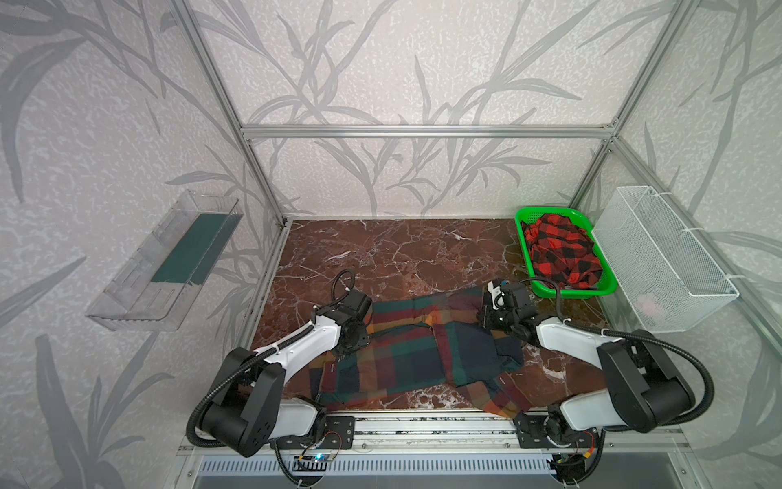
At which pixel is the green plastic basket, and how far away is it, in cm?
(607, 285), 95.0 cm
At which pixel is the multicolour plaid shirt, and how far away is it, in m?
(417, 340), 0.880 m
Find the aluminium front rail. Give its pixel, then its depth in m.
(417, 431), 0.772 m
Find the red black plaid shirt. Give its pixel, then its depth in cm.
(561, 252), 103.1 cm
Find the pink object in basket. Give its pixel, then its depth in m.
(648, 304), 0.756 m
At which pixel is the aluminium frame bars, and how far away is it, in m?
(251, 133), 0.965 m
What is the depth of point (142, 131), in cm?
64.3
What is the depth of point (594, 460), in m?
0.712
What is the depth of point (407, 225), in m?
1.233
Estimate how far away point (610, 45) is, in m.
0.808
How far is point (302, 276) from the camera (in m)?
1.066
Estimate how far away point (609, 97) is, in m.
0.913
